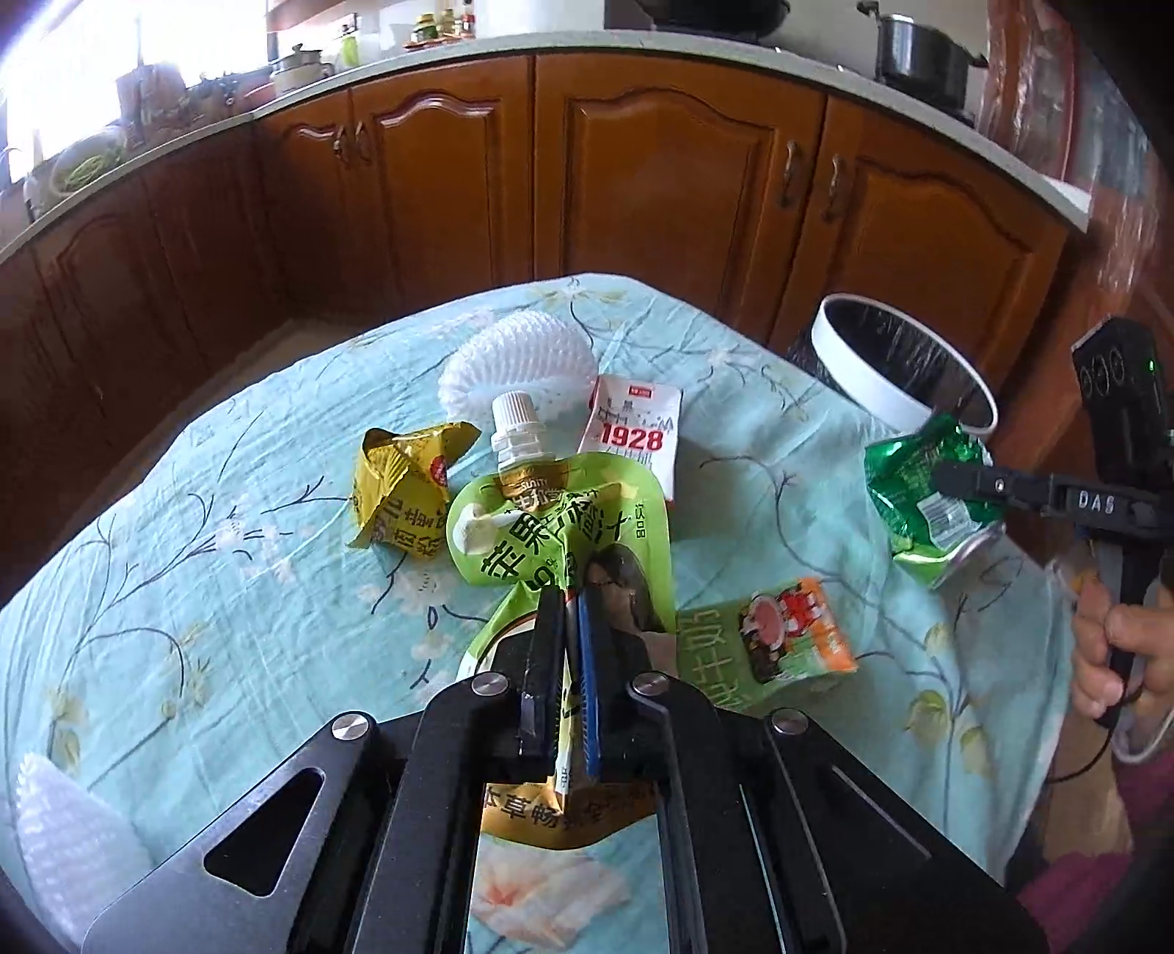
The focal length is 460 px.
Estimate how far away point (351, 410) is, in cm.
26.1
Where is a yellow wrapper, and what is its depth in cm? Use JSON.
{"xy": [403, 492], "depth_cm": 16.9}
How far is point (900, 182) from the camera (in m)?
0.395
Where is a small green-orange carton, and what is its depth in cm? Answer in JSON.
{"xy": [770, 638], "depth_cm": 13.6}
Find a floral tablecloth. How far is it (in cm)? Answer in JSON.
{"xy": [220, 587], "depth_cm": 17.3}
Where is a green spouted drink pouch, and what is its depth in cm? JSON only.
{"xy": [543, 521], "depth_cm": 12.5}
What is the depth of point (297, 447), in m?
0.238
